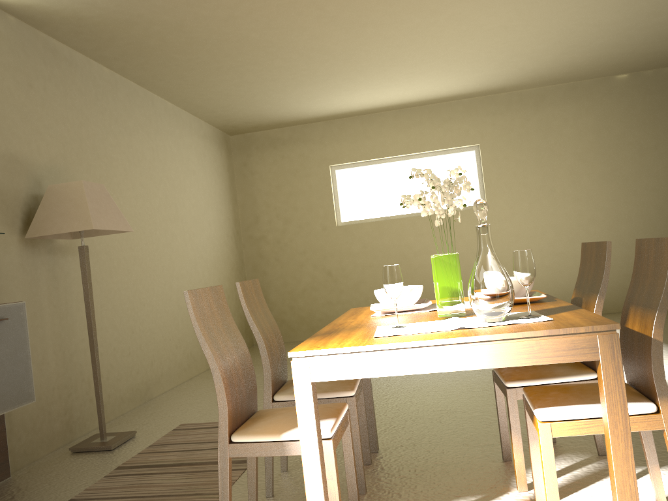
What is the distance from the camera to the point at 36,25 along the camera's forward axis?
418cm

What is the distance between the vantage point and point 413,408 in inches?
156

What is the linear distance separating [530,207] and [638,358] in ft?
18.8

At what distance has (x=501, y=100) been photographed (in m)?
7.57

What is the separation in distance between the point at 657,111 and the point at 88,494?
293 inches

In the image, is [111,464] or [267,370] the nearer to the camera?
[267,370]

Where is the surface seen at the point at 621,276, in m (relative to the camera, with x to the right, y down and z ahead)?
(3.64, 0.33, 7.32)

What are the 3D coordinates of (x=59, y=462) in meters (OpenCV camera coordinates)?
(-1.73, 1.33, 3.65)

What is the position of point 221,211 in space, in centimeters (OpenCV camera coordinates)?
(-146, -50, 752)

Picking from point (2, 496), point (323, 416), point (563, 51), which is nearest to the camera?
point (323, 416)

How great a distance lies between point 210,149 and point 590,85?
4.92 meters

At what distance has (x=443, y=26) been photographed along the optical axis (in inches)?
199

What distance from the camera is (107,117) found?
5062 millimetres

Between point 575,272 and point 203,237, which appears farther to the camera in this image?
point 575,272

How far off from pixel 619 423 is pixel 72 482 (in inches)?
113

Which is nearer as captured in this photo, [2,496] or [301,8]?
[2,496]

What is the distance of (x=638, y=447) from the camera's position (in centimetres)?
280

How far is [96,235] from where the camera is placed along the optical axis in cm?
422

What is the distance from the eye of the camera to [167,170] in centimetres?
611

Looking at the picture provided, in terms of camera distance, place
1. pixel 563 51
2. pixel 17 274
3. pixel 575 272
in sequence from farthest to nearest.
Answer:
1. pixel 575 272
2. pixel 563 51
3. pixel 17 274

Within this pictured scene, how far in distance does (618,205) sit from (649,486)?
5689 millimetres

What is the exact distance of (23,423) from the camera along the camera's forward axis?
365cm

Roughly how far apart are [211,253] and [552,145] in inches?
179
